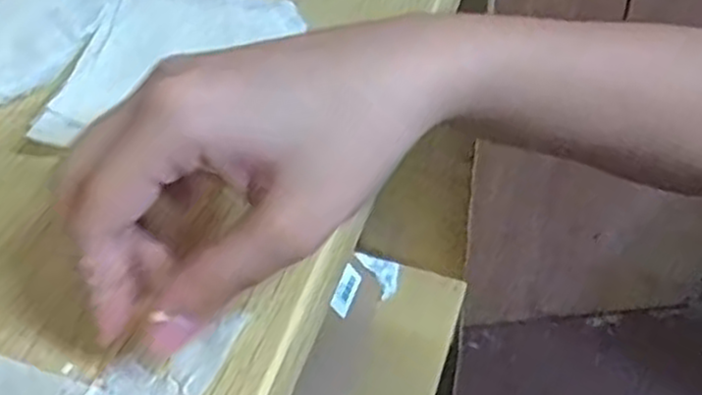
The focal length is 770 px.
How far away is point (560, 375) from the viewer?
53.76 inches

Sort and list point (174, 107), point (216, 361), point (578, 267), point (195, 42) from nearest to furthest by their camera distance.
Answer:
point (174, 107), point (216, 361), point (195, 42), point (578, 267)

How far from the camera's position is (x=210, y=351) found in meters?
0.277

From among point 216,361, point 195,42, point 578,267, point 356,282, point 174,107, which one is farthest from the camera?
point 578,267

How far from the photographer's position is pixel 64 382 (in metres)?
0.272

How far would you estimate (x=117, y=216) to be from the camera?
0.242 metres

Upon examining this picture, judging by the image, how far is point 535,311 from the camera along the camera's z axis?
1.398 metres

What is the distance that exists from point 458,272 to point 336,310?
0.165 metres

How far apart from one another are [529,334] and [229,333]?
1.193 meters

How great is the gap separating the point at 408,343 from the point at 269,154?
61.3cm

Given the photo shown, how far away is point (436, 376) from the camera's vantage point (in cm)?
81.0

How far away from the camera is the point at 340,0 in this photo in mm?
404

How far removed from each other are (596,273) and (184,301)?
1207mm

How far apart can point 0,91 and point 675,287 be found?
4.053 ft

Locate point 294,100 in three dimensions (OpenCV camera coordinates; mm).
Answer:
(-17, -29, 231)

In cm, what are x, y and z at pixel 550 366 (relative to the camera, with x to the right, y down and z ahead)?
(35.1, 29.3, 137.7)

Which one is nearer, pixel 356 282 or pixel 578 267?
pixel 356 282

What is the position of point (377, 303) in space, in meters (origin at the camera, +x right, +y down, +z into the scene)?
(0.029, 0.110, 0.826)

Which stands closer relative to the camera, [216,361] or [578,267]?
[216,361]

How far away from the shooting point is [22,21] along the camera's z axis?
391 millimetres

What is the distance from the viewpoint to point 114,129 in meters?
0.234

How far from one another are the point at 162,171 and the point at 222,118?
0.025 metres
